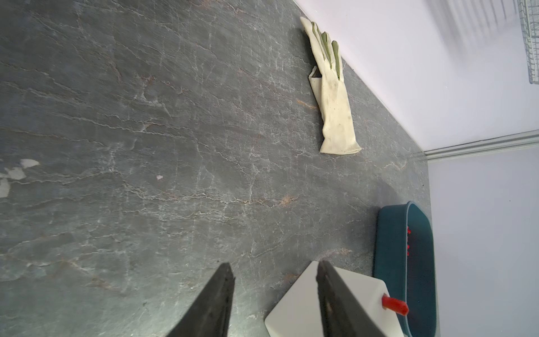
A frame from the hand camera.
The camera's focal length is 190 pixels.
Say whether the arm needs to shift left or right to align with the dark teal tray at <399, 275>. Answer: Should be right.
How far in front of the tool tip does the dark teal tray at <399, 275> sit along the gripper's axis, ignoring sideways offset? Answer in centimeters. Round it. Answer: About 16 cm, forward only.
